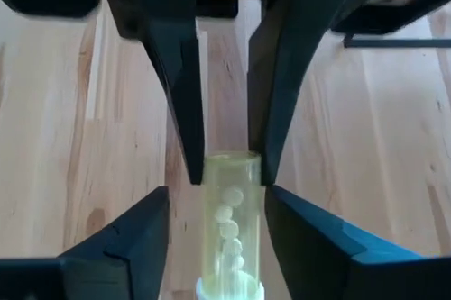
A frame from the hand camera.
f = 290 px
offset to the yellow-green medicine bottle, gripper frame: Right by 0cm / down by 3cm / back by 2cm.
